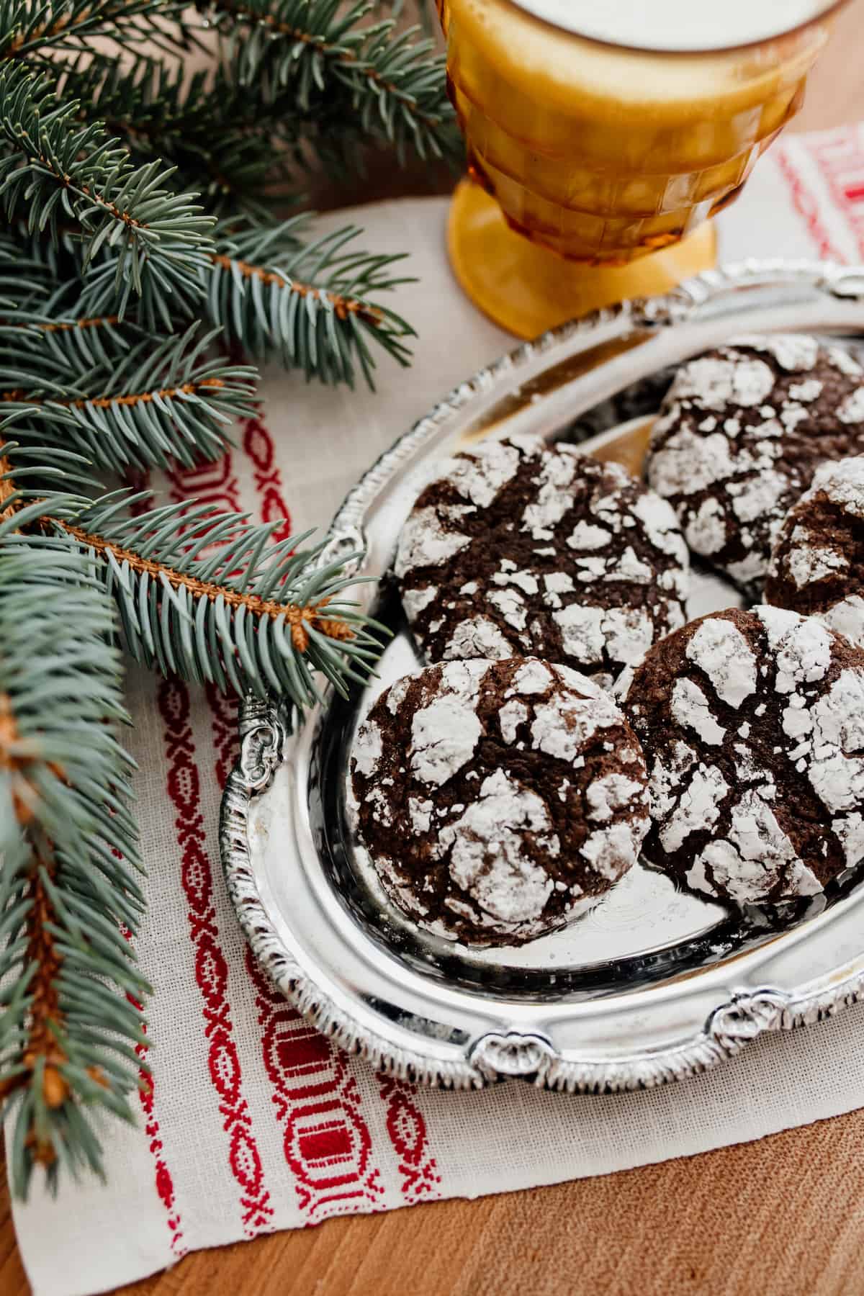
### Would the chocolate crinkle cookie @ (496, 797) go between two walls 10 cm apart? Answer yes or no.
yes

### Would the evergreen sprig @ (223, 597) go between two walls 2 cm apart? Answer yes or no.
no

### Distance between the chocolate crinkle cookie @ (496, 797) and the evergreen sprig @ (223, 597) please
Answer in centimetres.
7.3 cm

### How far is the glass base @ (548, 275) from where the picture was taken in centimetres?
40.3 cm

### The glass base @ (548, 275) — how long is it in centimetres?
7.3 cm

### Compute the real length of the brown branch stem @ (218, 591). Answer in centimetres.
6.9 cm

